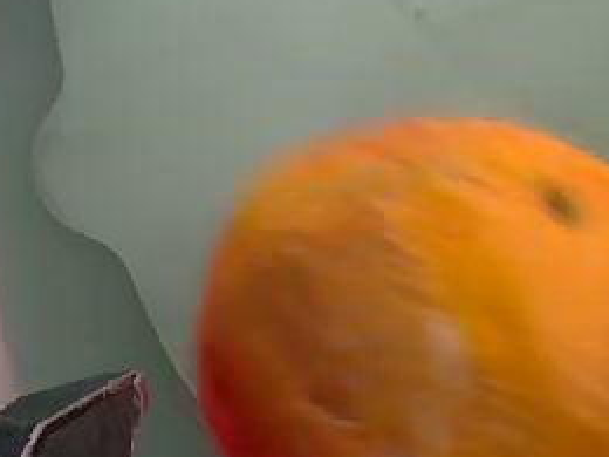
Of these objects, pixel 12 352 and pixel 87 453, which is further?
pixel 12 352

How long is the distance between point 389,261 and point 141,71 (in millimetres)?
100

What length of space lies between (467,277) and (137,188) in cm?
9.4

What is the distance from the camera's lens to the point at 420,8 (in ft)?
0.542

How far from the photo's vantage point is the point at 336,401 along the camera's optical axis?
8.6 centimetres

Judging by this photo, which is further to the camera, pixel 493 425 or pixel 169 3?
pixel 169 3

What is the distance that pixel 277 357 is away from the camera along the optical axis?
0.090 meters

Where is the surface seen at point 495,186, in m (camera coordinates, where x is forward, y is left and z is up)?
(0.091, -0.019, 0.004)

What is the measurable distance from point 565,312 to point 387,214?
1.9 centimetres

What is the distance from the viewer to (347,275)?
0.088 metres

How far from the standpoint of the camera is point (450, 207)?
0.088 meters

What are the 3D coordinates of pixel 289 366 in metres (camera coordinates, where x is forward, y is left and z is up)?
(0.089, 0.001, -0.013)

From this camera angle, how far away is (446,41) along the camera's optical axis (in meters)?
0.162

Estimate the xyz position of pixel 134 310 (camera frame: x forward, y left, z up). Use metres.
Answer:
(0.159, 0.029, -0.014)

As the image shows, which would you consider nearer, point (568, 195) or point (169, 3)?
point (568, 195)

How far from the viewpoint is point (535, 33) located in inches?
6.25

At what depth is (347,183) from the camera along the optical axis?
3.65 inches

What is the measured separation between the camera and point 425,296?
0.083 metres

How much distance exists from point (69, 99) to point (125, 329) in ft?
0.150

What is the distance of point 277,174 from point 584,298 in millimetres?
35
